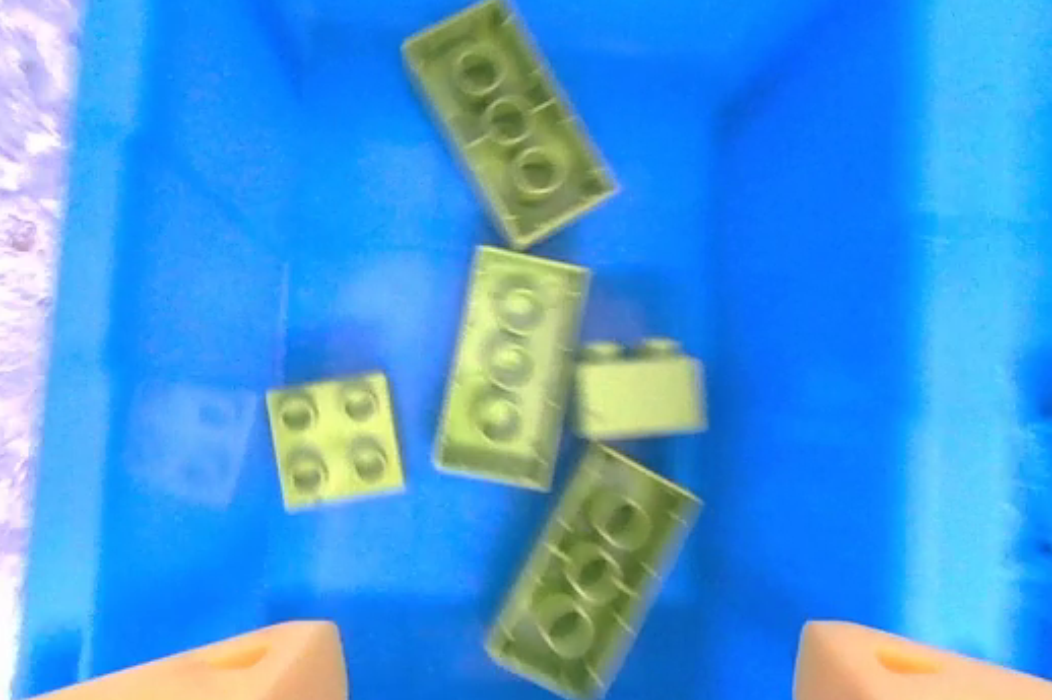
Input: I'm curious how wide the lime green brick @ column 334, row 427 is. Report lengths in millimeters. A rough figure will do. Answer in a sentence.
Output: The width across the lime green brick @ column 334, row 427 works out to 31 millimeters.
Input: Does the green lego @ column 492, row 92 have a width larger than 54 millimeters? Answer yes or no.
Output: no
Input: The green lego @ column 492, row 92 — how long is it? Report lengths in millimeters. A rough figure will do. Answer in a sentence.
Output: Judging from the image, the green lego @ column 492, row 92 is about 63 millimeters long.
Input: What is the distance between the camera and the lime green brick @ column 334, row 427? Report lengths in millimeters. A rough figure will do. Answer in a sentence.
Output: The distance from the camera to the lime green brick @ column 334, row 427 comes out to 210 millimeters.
